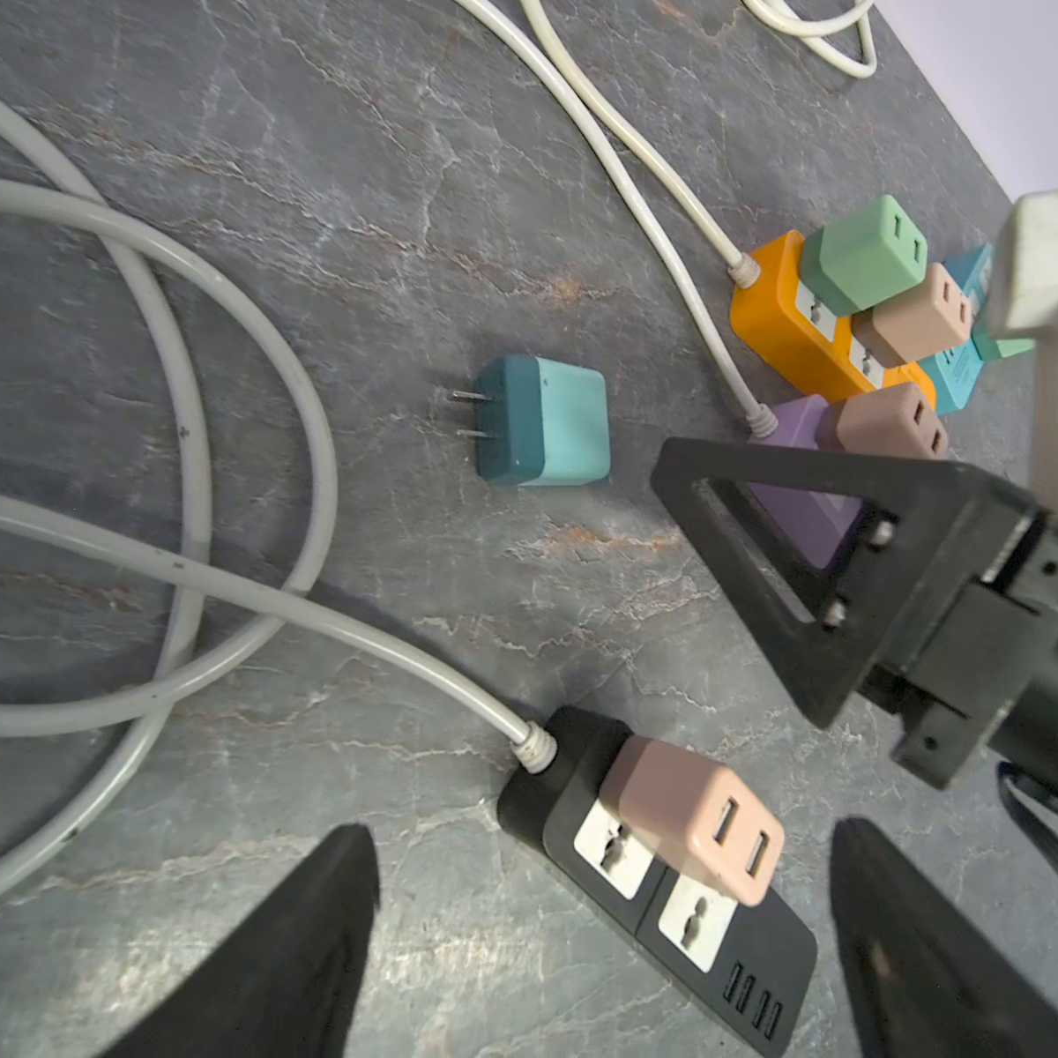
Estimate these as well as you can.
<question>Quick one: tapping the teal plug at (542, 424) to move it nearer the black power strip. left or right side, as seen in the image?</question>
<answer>left</answer>
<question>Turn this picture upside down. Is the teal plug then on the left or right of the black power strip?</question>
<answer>right</answer>
